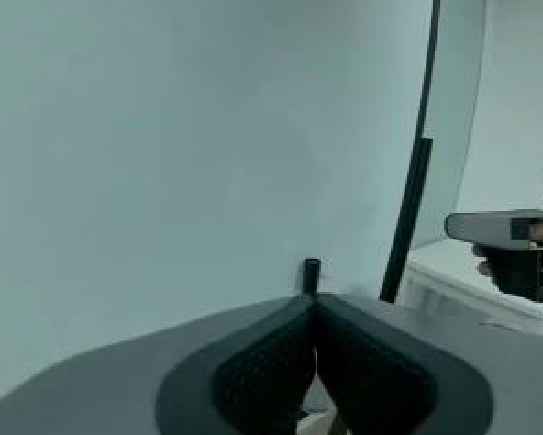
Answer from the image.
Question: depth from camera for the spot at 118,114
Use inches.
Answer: Its depth is about 5.4 in.

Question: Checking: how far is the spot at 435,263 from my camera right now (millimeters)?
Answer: I'd say 935 mm.

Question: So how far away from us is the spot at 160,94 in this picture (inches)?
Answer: Looks like 5.7 in.

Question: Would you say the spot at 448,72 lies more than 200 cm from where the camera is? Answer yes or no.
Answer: No.

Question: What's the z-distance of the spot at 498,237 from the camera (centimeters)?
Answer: It's 19.5 cm away.

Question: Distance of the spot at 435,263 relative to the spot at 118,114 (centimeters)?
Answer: 108.1 cm

